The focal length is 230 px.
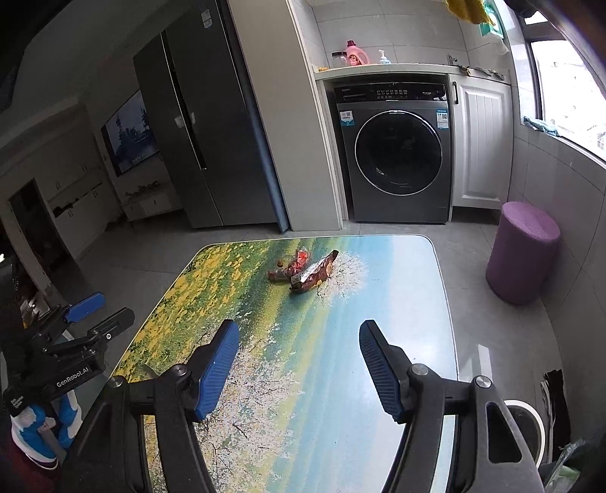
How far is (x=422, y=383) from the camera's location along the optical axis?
0.065 m

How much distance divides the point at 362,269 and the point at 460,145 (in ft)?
3.642

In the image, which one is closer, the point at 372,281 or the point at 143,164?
the point at 372,281

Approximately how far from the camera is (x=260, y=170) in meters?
1.312

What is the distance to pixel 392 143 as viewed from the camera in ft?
3.335

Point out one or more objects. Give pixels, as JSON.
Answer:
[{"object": "purple stool", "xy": [524, 250]}]

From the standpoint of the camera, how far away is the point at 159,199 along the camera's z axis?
90.57 inches

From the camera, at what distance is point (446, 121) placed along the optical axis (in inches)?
32.89

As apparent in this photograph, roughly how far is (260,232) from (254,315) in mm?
1279

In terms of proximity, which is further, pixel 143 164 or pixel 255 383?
pixel 143 164

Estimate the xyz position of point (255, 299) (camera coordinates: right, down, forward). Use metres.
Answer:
(-0.080, 0.063, 0.414)

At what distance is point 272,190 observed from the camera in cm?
136.7

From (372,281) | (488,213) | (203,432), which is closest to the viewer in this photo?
(203,432)

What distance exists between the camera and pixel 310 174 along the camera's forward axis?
1.227 m

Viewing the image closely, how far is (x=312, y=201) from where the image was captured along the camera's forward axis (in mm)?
1335

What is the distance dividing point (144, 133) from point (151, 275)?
5.739 feet

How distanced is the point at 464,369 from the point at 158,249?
2.340 m

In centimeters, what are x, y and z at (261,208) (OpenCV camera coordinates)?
(-24.9, -37.2, 149.9)
